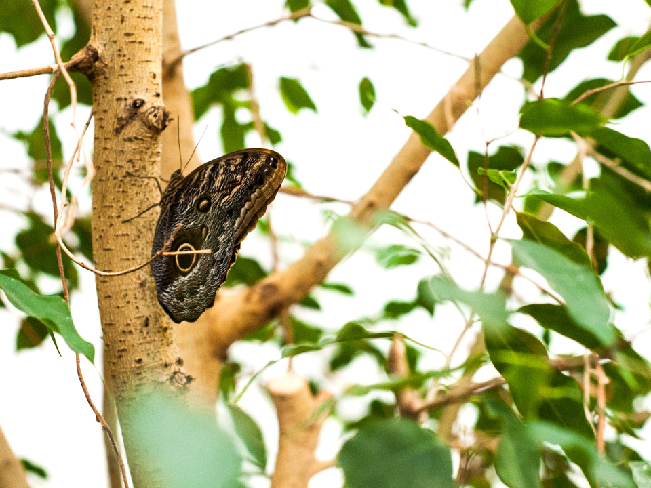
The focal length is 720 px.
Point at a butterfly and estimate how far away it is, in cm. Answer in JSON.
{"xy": [210, 226], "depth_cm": 31.7}
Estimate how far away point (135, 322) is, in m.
0.32
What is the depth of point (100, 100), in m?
0.32
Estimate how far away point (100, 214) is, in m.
0.32
